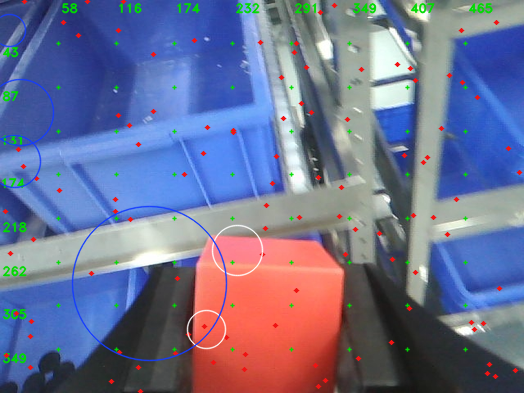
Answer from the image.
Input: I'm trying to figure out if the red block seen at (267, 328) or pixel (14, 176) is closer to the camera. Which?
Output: It looks like the red block seen at (267, 328) is nearer.
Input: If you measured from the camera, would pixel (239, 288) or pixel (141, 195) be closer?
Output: The nearer one is pixel (239, 288).
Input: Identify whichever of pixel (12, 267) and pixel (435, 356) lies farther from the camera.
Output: Pixel (12, 267) is farther.
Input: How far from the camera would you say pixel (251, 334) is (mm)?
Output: Pixel (251, 334) sits about 88 mm away.
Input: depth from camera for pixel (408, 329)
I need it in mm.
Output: Approximately 79 mm.
